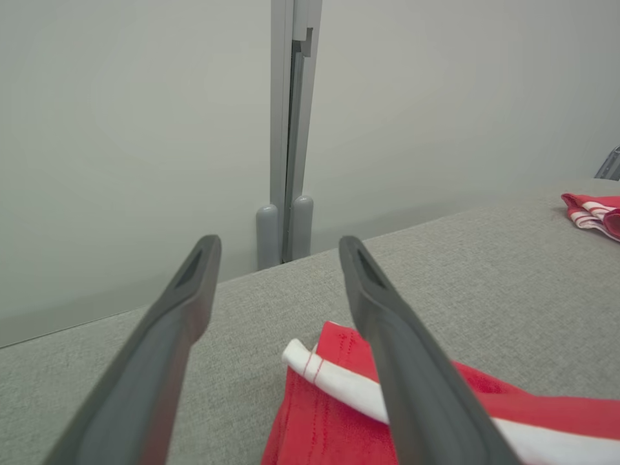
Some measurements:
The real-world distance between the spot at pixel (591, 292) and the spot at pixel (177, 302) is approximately 32.1 centimetres.
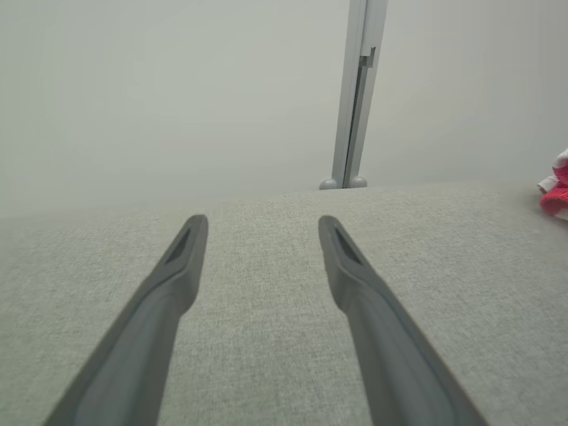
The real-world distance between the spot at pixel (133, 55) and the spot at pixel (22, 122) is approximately 24.6 centimetres.
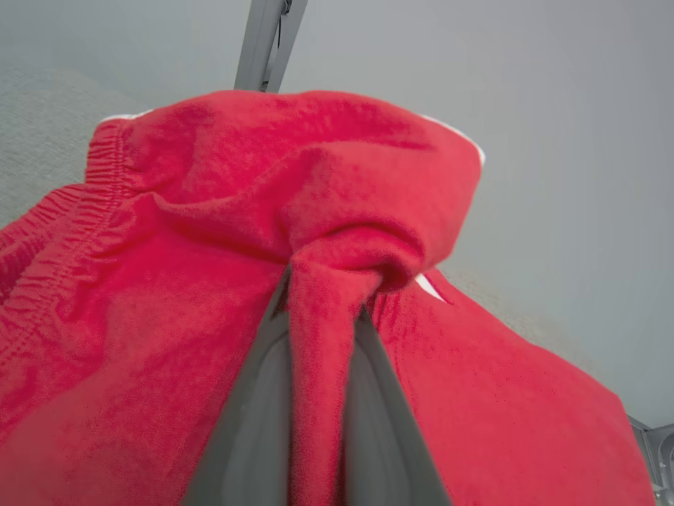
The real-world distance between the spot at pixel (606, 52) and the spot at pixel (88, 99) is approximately 49.9 centimetres.
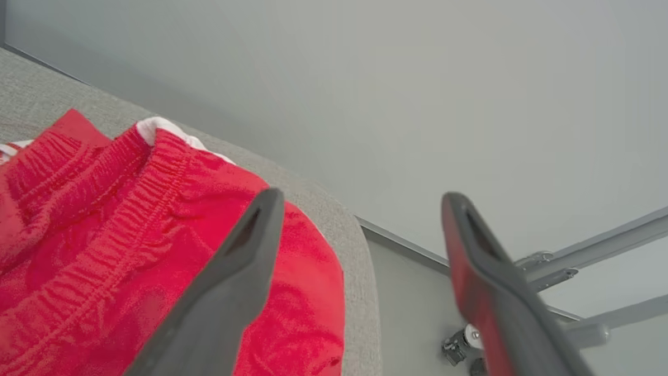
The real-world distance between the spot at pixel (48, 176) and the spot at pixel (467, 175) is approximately 61.4 centimetres.
